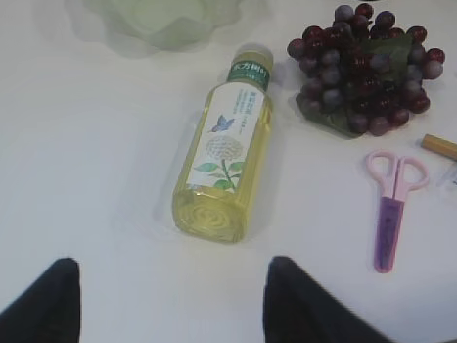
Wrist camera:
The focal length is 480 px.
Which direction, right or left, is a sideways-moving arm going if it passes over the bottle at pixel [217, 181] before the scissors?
right
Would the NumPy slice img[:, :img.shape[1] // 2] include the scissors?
no
